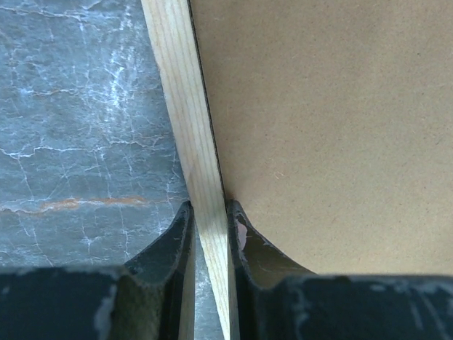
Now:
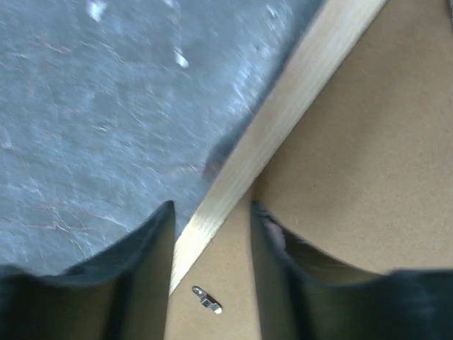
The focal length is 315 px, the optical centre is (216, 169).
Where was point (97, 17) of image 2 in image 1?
out of view
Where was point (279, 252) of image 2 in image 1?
on the gripper
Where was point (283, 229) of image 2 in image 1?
on the gripper
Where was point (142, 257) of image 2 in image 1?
on the gripper
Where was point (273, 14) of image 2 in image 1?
out of view
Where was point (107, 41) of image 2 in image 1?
out of view
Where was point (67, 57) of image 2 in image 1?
out of view
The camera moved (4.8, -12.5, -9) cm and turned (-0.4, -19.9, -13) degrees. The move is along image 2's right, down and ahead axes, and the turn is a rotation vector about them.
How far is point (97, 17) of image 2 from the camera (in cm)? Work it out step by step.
Match in image 1: out of view, so can't triangulate
Depth by eye: about 15.0 cm
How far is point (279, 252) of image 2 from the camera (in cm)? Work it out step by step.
Match in image 1: it moves with the camera, so can't triangulate
Depth by eye: about 8.7 cm
